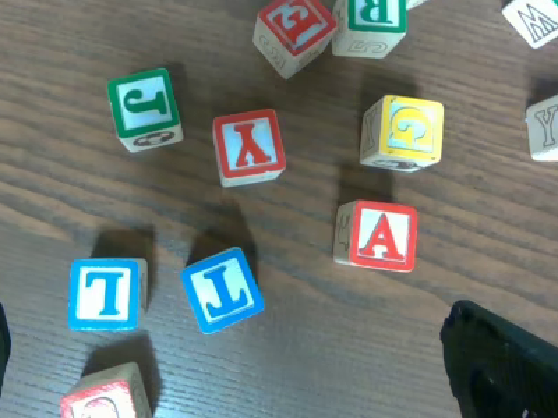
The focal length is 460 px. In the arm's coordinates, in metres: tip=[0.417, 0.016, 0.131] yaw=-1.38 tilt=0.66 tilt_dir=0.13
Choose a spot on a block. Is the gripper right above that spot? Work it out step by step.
Block: pixel (375, 236)
Going straight down, the gripper lands at: (208, 292)
Error right in the picture ~ 0.076 m
Error up in the picture ~ 0.026 m
Picture right, in the arm's axes = (cos(yaw), sin(yaw)) = (cos(-1.38), sin(-1.38)) = (0.190, -0.982)
Picture up, in the arm's axes = (-sin(yaw), cos(yaw)) = (0.982, 0.190)
Move = error right * picture right + error up * picture up = 0.076 * (0.190, -0.982) + 0.026 * (0.982, 0.190) = (0.040, -0.070) m
New position = tip + move = (0.417, 0.016) + (0.040, -0.070) = (0.457, -0.054) m
Distance to move = sqrt(0.040**2 + (-0.070)**2) = 0.081 m
Lined up (within 0.02 m)? 0.081 >= 0.02, so no
